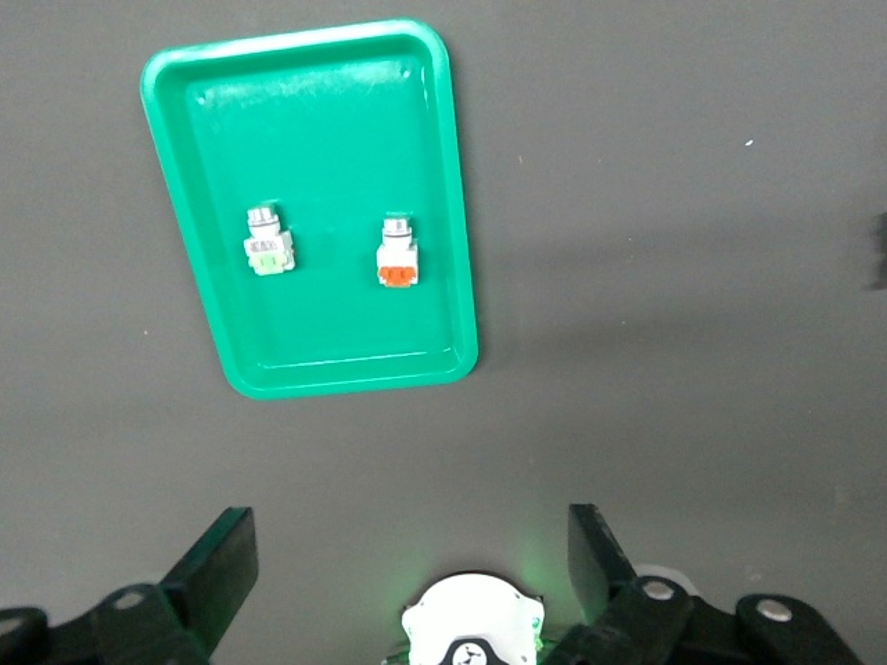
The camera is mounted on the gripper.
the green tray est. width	0.26 m
